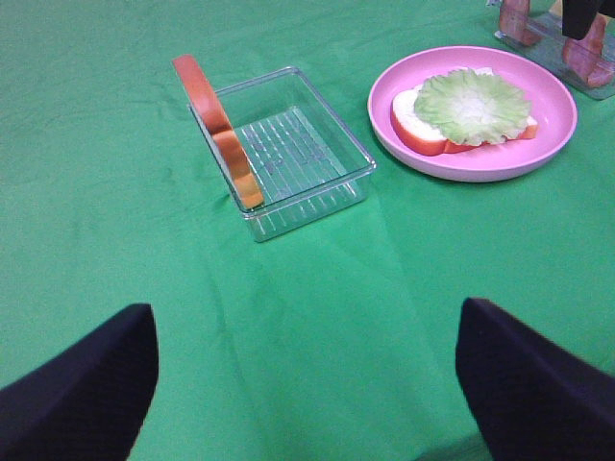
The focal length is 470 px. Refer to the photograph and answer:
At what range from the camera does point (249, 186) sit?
1.477 ft

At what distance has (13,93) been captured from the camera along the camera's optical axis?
2.114ft

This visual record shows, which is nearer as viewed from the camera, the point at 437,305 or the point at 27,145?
the point at 437,305

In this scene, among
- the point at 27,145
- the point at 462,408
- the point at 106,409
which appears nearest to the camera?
the point at 106,409

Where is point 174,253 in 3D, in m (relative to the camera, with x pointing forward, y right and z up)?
(0.448, -0.124, -0.041)

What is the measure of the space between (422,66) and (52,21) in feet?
1.954

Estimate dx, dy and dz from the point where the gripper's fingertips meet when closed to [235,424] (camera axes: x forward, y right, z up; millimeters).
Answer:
(221, -50, -123)

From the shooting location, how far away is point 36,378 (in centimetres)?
8.3

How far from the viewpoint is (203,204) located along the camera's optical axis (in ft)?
1.589

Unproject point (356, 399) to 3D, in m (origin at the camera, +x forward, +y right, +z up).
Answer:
(0.347, 0.037, -0.138)

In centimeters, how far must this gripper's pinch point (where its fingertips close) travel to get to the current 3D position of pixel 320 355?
26.3

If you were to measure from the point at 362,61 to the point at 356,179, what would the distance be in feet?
0.795

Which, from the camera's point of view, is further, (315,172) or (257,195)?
(315,172)

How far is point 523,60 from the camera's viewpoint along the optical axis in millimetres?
547

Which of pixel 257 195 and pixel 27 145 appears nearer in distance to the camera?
pixel 257 195

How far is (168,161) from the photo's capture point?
53.1 centimetres

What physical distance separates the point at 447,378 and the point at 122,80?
0.546 m

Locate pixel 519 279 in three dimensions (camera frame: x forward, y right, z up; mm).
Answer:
(400, 179, -58)

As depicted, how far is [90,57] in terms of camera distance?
0.689m

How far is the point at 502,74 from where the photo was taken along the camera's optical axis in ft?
1.836

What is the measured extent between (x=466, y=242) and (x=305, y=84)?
24.5 centimetres

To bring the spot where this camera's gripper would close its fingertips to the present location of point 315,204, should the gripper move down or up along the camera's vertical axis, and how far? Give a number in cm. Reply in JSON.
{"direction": "up", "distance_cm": 3.7}

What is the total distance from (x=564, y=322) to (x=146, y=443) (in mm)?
325

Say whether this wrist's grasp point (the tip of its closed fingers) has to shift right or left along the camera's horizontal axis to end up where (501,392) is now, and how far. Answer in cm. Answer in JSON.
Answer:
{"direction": "right", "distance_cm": 4.0}

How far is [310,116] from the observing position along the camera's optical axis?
549 millimetres

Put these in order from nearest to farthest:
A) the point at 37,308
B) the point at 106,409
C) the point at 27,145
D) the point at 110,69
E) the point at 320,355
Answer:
the point at 106,409
the point at 320,355
the point at 37,308
the point at 27,145
the point at 110,69

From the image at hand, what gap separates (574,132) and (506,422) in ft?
1.624
